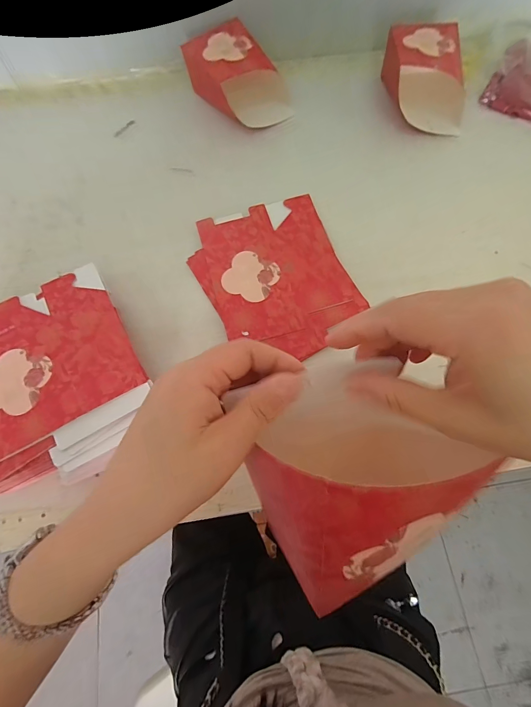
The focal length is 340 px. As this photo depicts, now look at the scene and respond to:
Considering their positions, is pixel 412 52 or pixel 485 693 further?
pixel 485 693

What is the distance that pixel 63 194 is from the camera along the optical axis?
50.7 centimetres

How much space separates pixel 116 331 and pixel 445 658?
1.129 metres

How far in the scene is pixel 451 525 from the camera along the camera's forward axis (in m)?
0.965

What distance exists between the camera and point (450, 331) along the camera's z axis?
136 mm

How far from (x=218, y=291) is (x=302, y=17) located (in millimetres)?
508

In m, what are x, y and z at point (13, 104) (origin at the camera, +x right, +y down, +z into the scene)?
(-0.411, -0.406, 0.555)

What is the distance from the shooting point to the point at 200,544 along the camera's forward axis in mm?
569

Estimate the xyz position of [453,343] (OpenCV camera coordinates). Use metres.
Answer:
(0.074, -0.004, 0.135)

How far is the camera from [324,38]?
0.579 meters

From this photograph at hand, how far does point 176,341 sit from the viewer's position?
0.411 m

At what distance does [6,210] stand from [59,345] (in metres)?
0.284

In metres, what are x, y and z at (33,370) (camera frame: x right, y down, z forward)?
(-0.236, 0.017, 0.346)

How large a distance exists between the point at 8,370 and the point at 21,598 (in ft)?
0.796

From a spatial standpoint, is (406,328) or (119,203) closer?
(406,328)

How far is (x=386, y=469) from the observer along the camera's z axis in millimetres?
162

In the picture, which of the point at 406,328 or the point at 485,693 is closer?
the point at 406,328

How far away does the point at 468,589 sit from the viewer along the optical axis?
3.017 ft

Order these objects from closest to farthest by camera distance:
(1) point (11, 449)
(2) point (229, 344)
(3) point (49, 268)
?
(2) point (229, 344) → (1) point (11, 449) → (3) point (49, 268)

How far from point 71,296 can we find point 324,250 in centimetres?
30.7

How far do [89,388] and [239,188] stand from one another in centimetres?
35.2

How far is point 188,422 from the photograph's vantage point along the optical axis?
0.157 metres

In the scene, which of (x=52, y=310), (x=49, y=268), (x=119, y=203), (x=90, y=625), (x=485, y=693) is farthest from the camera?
(x=90, y=625)
